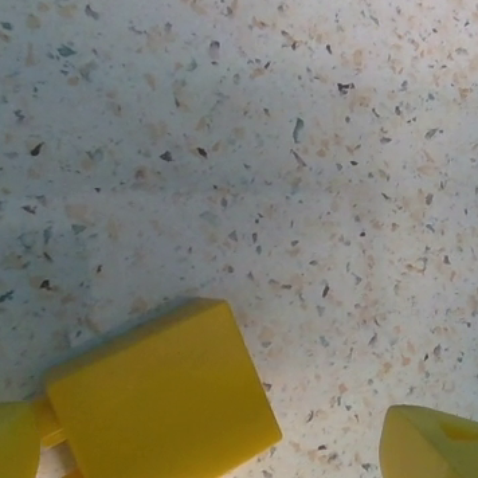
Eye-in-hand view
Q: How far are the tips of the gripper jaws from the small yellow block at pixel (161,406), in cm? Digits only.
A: 1.1
